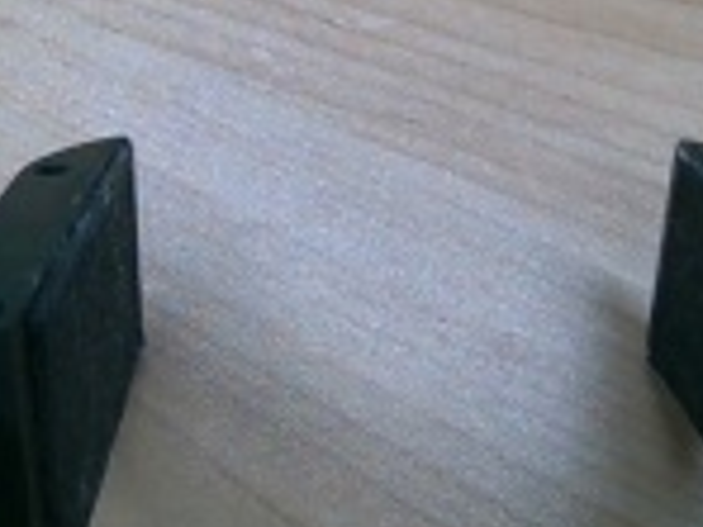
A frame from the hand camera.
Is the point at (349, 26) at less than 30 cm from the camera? Yes.
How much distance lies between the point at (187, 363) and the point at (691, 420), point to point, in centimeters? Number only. 5.0
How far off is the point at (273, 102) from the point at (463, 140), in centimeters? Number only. 2.3
